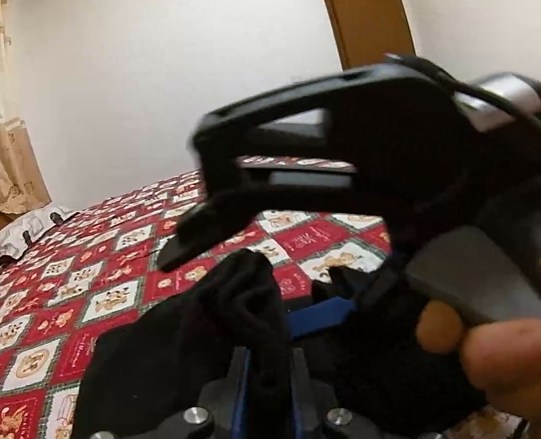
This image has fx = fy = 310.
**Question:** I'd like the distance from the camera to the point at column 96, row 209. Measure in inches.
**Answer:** 48.9 in

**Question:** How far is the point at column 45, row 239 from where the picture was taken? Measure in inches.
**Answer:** 36.4 in

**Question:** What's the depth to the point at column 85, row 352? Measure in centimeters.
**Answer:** 24.6 cm

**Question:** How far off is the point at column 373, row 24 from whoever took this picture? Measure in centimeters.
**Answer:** 234.6 cm

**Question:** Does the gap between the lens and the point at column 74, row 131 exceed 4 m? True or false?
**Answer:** False

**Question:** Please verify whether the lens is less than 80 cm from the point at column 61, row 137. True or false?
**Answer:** False

